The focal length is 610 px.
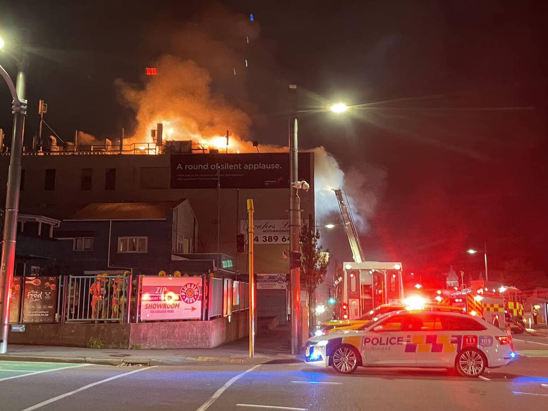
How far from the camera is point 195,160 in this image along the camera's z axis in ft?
180

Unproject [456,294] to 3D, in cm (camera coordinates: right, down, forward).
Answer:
(1122, 545, 3777)

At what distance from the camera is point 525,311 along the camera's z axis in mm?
37845

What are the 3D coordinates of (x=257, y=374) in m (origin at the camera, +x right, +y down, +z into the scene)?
(-0.35, 3.61, 13.20)

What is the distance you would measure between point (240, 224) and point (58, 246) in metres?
17.0

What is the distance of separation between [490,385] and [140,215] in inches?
1341

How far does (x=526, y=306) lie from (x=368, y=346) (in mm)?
29089

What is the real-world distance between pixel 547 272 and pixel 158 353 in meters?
53.8

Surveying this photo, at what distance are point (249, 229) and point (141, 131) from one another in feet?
203

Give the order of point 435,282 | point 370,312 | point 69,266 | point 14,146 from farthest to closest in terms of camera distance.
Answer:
point 435,282
point 69,266
point 370,312
point 14,146

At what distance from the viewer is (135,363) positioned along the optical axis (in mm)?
15314

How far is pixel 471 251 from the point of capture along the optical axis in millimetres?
62566

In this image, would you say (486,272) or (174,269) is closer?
(174,269)

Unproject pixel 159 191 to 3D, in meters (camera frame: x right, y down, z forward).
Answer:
(-10.24, -1.23, 54.56)

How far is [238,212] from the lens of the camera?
178 feet

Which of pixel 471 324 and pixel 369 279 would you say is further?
pixel 369 279

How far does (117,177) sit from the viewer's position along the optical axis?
178ft

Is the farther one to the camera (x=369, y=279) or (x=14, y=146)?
(x=369, y=279)

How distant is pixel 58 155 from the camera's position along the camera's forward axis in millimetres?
54074

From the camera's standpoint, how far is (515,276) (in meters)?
63.6

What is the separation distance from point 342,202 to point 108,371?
31.8 m

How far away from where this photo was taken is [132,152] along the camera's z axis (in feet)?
196

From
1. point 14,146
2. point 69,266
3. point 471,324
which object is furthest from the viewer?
point 69,266
